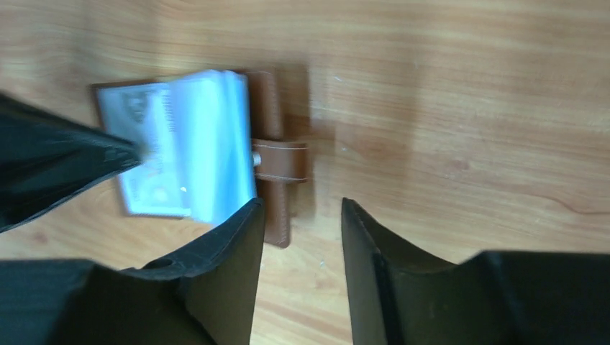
- the card holder located at column 283, row 169 horizontal offset from tool tip (cm; use signs: + is left): 0.4
- the card holder located at column 283, row 169 camera distance (cm): 16.5
